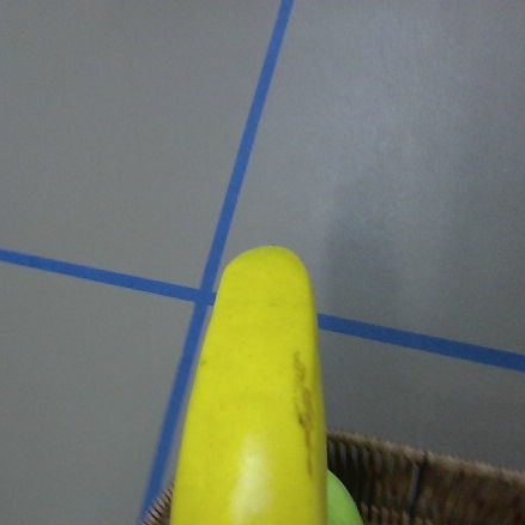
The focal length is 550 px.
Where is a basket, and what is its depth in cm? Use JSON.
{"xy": [442, 510], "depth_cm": 29.2}
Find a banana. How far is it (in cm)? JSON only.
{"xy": [249, 421], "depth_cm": 14.1}
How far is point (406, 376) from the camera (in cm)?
33.4
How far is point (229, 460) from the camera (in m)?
0.14
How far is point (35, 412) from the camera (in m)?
0.39
